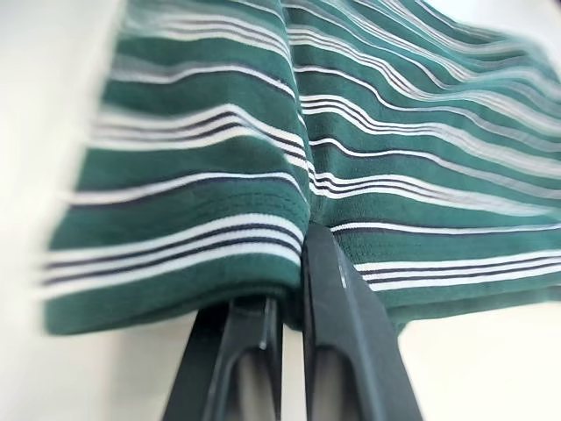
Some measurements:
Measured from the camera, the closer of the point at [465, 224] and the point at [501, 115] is the point at [465, 224].
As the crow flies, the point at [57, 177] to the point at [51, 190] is 0.6 cm.
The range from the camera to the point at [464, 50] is 19.0 cm.
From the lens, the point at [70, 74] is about 12.8 cm away.
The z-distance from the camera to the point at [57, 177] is 11.5 cm.
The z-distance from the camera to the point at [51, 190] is 11.3 cm.
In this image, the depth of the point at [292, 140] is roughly 9.4 cm.
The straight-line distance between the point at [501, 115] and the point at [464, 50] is 5.8 cm.
